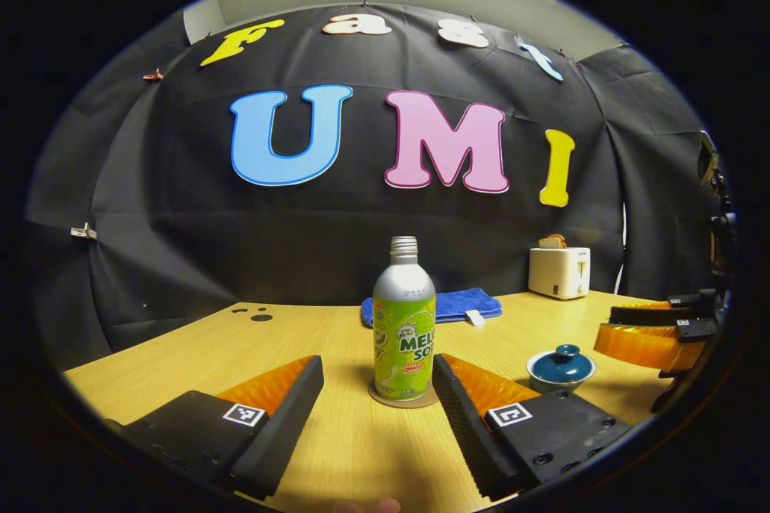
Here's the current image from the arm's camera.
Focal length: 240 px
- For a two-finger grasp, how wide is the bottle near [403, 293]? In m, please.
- I'd put it at 0.058 metres.
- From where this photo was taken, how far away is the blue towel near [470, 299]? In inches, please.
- The camera is 22.6 inches from the blue towel near [470, 299].
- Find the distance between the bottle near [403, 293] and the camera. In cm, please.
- 20.2 centimetres from the camera.
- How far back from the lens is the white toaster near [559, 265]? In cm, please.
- Close to 55.9 centimetres.
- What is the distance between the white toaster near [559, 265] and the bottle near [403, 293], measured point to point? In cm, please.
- roughly 63.5 centimetres
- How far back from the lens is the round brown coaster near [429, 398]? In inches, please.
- I'd say 8.2 inches.
